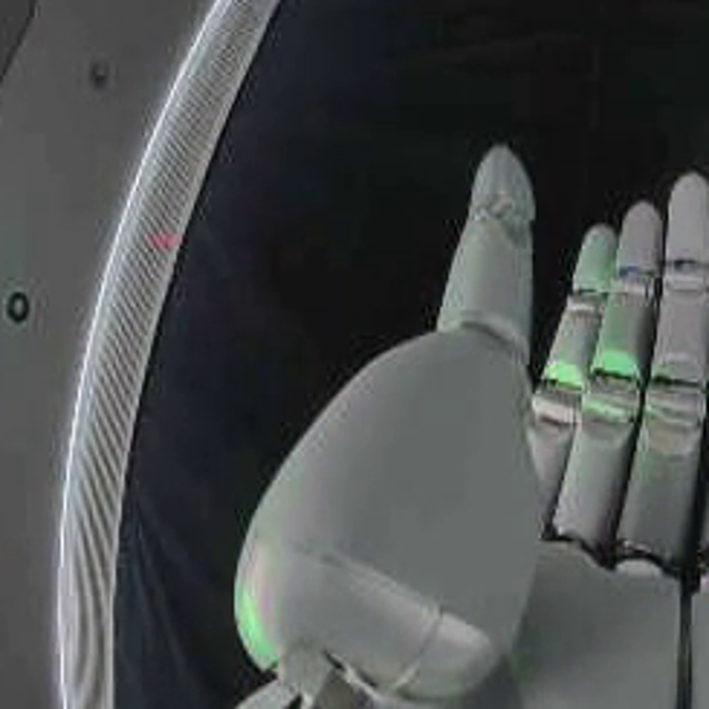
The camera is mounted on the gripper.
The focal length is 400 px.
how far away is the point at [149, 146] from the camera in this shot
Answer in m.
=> 1.559 metres.
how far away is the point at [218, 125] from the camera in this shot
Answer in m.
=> 1.608 metres.
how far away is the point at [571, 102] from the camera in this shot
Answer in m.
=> 0.600 metres.
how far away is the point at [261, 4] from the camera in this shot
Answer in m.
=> 1.571 metres.
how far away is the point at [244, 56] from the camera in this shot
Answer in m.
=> 1.594 metres.
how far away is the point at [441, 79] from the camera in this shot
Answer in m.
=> 0.824 metres.
